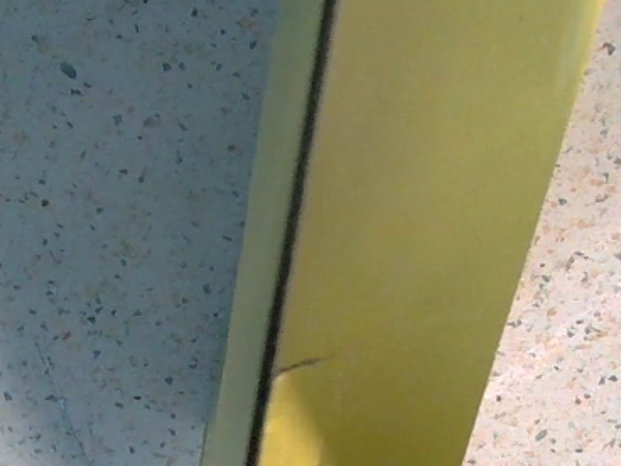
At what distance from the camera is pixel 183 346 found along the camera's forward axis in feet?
0.70

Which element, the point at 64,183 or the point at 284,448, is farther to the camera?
the point at 64,183

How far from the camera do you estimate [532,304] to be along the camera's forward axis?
20.6cm

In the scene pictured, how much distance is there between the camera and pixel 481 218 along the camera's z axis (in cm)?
6.3

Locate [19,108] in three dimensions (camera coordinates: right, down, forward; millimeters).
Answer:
(-88, -37, 199)

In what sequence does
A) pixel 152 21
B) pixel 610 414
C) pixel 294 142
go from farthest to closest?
pixel 610 414
pixel 152 21
pixel 294 142

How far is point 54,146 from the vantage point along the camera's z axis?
0.20m

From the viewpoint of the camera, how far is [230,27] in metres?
0.19

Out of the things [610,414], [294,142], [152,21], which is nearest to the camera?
[294,142]

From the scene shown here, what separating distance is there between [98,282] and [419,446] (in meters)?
0.16

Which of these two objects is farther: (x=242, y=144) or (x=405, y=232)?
(x=242, y=144)

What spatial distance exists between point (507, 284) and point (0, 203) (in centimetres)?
18.2

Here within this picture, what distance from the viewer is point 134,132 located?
0.654ft

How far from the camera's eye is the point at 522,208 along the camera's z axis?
6.4cm

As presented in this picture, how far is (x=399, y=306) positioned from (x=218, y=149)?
0.475ft

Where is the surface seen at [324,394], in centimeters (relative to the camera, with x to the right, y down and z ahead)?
(0.1, 1.6, 6.3)

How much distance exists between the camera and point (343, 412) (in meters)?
0.07

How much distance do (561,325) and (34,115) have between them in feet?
0.57

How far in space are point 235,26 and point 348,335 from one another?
0.489ft

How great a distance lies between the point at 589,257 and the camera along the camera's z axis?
0.20 metres

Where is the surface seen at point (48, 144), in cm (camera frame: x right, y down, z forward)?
(-8.0, -2.7, 20.1)

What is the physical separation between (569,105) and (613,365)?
0.568 ft
